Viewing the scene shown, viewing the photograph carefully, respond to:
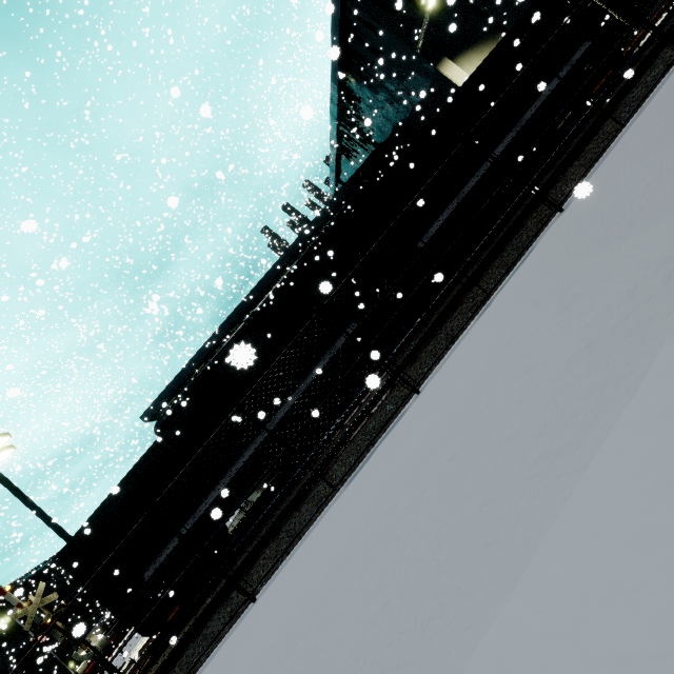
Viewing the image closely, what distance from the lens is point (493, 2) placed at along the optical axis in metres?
21.5

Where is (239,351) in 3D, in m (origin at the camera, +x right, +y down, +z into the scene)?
(-0.56, 0.08, 1.92)

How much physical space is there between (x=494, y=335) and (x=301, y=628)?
3.89 meters

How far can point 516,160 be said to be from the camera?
1173 centimetres

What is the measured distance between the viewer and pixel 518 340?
3.66 m

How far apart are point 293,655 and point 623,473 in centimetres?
334

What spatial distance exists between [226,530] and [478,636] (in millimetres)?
12738

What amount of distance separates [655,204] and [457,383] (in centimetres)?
306

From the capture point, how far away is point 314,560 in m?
4.28

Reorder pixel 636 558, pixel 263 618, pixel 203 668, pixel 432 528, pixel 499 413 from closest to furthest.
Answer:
1. pixel 636 558
2. pixel 432 528
3. pixel 499 413
4. pixel 263 618
5. pixel 203 668

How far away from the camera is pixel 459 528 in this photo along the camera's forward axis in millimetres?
2721

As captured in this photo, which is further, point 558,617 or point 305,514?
point 305,514

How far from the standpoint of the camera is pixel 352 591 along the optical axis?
3.09m

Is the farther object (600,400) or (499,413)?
(499,413)

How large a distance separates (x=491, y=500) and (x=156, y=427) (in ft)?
95.4

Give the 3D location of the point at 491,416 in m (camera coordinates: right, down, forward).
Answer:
(1.48, 0.76, 3.23)

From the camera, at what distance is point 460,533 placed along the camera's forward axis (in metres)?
2.69

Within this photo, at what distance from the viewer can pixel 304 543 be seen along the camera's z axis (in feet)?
16.8

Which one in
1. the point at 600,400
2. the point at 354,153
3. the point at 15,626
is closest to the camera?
the point at 600,400

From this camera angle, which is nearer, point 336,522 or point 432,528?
point 432,528

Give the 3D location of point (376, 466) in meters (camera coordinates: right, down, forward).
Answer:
(0.56, 1.84, 4.82)

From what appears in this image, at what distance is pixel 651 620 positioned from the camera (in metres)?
1.01

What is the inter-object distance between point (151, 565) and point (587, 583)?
41.7ft
